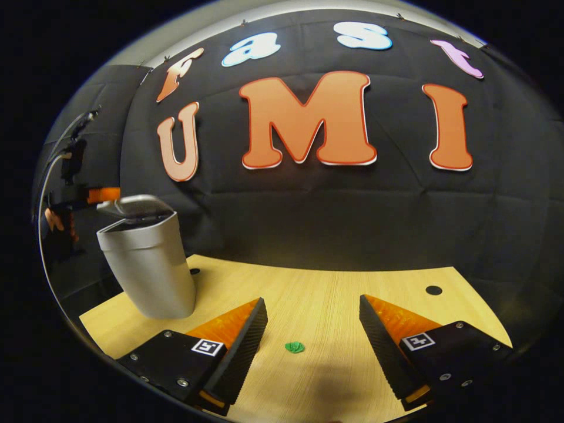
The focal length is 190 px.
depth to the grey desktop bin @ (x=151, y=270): 33 centimeters
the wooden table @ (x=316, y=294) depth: 45 centimeters
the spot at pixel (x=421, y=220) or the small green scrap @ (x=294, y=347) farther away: The spot at pixel (x=421, y=220)
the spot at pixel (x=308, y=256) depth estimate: 57 centimeters
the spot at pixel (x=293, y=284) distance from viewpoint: 52 centimeters
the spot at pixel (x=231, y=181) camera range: 56 centimeters
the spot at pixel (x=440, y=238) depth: 40 centimeters
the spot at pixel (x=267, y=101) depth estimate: 44 centimeters
